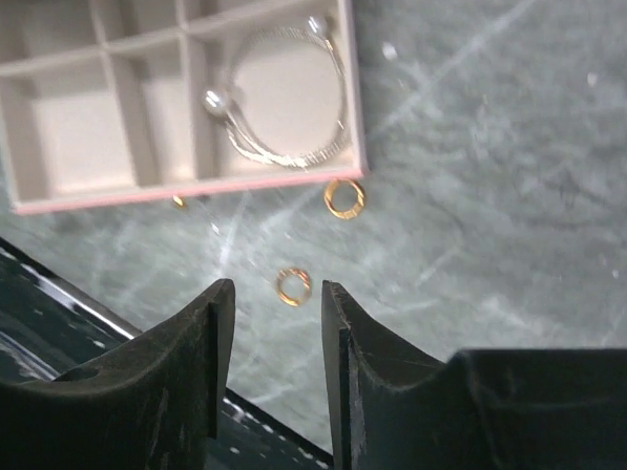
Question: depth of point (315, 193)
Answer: 26.7 centimetres

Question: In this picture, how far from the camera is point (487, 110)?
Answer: 24.0 centimetres

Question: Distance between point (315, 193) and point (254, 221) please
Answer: 4.2 centimetres

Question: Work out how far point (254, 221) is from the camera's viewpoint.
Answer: 27.8 centimetres

